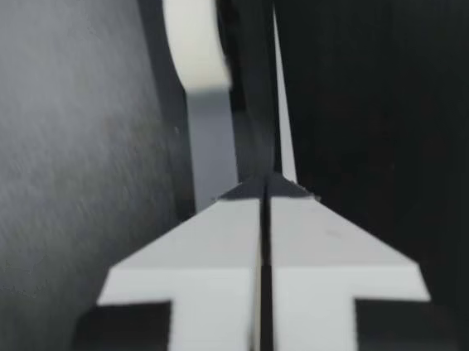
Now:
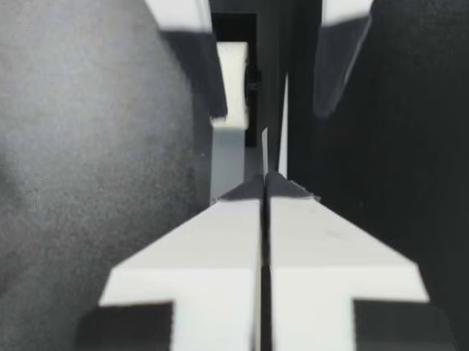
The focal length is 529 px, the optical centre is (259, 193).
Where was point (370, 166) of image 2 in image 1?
[397, 128]
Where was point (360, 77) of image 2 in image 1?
[367, 12]
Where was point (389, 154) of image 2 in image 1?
[420, 108]
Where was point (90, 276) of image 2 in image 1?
[62, 318]
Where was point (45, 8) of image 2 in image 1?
out of view
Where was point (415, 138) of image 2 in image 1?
[451, 82]
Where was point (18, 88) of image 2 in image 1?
out of view
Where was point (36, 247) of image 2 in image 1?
out of view
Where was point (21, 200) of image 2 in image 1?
out of view
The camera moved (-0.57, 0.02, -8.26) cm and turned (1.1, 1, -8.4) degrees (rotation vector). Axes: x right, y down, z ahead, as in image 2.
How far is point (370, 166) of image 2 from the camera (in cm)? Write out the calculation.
Same point in image 1: (397, 128)
Lens distortion: small
With the camera's turn undone = (397, 128) rotated by (-1.1, -1, 8.4) degrees = (394, 159)
Disparity in x = 394 - 370 = 24 px
Pixels from centre = 394 - 259 = 135 px
Depth = (focal length · move right - pixels from centre · move ahead) / disparity = (529 · (-0.57) - 135 · (-8.26)) / 24 = (-301.53 - (-1115.1)) / 24 = 813.57 / 24 = 33.9 cm
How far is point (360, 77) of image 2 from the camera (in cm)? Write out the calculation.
Same point in image 1: (367, 12)
Lens distortion: small
With the camera's turn undone = (367, 12) rotated by (-1.1, -1, 8.4) degrees = (381, 41)
Disparity in y = 41 - 77 = -36 px
Pixels from centre = 41 - 193 = -152 px
Depth = (focal length · move down - pixels from centre · move ahead) / disparity = (529 · 0.02 - (-152) · (-8.26)) / (-36) = (10.58 - 1255.52) / (-36) = -1244.94 / (-36) = 34.6 cm
